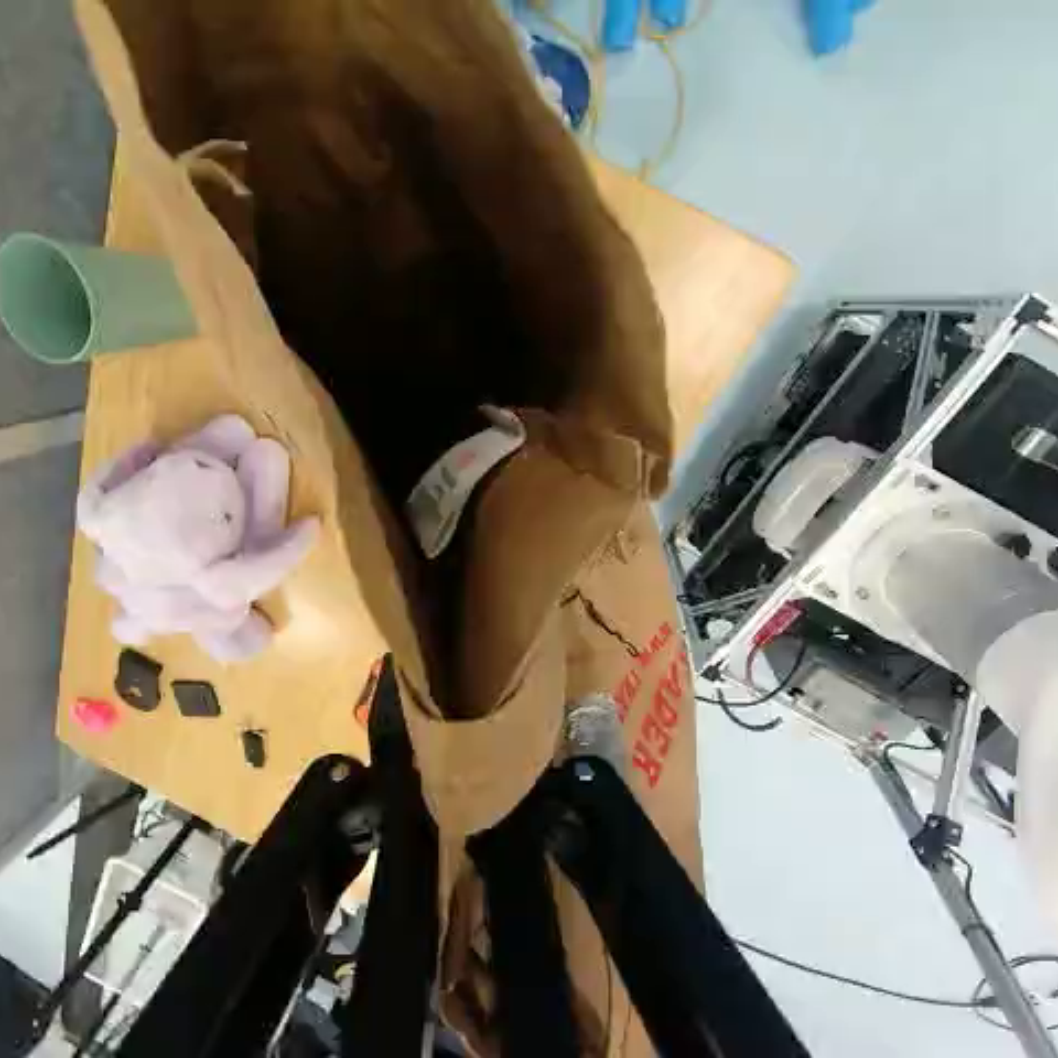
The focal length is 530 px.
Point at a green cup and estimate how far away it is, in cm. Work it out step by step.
Position in the image: (120, 300)
Edge pixels: (94, 245), (94, 355)
Span in the image = 355 - 245 = 110 px
Real span ≈ 8.2 cm
Depth = focal length · real span / span in the image = 530 · 8.2 / 110 = 39.5 cm
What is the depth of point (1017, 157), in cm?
84.5
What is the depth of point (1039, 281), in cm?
90.6
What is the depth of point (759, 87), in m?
0.893
